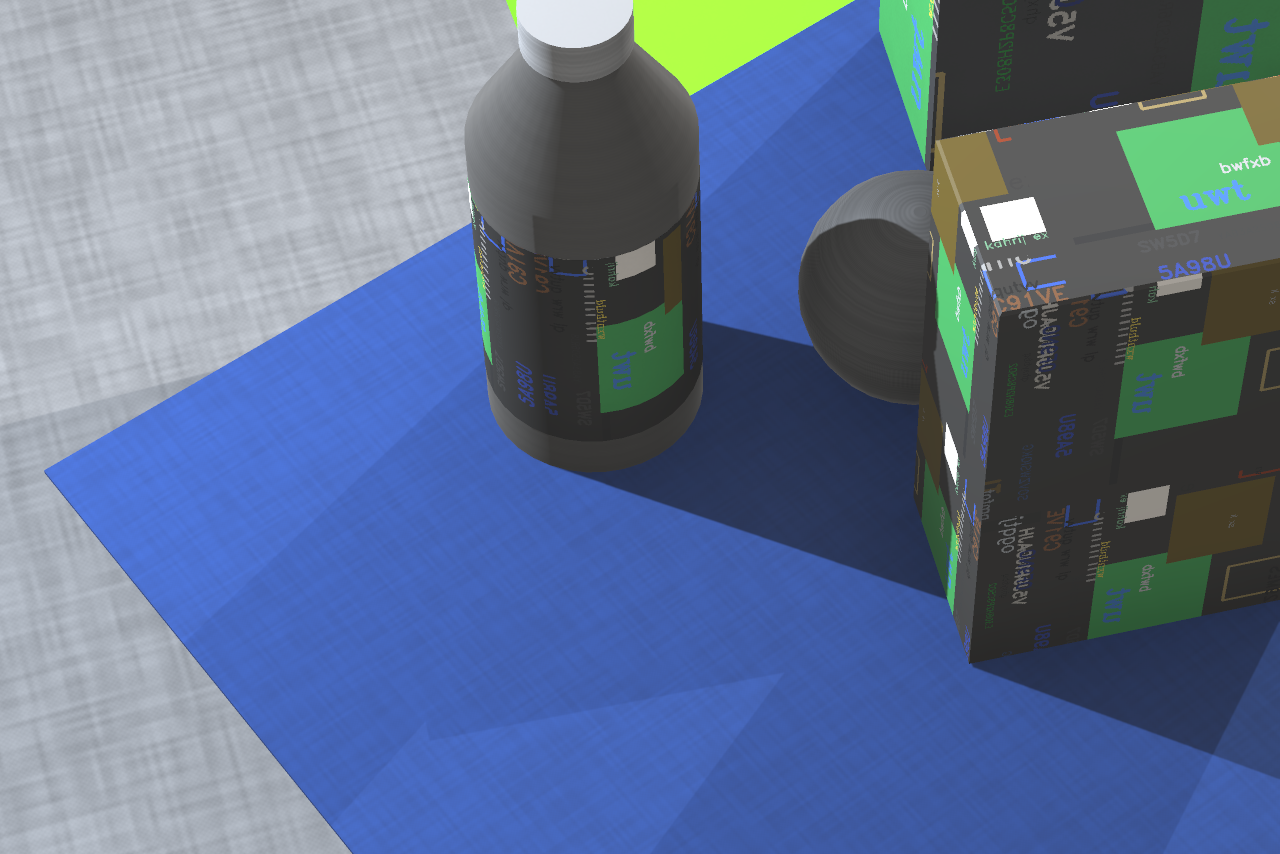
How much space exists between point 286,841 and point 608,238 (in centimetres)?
82.1

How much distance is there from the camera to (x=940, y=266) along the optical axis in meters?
0.954

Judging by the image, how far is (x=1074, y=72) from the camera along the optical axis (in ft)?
3.604

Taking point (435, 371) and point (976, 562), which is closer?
point (976, 562)

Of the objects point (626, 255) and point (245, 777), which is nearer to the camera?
point (626, 255)

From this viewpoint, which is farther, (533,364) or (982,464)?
(533,364)

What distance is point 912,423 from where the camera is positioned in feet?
3.512

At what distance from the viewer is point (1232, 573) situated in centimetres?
101.4

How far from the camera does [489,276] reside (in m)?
1.014

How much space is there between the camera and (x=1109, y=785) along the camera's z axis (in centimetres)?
99.8

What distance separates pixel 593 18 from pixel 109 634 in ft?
3.045

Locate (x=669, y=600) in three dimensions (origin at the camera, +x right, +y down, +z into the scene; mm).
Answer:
(8, 48, 1036)

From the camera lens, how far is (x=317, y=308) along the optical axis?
6.352ft

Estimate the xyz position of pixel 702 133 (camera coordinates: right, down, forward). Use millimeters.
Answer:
(19, -90, 1137)

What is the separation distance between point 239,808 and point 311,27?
1.631 feet

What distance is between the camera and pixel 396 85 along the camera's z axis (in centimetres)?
202.7

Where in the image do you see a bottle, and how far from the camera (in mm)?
[587, 240], 979 mm

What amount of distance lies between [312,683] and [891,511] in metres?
0.170
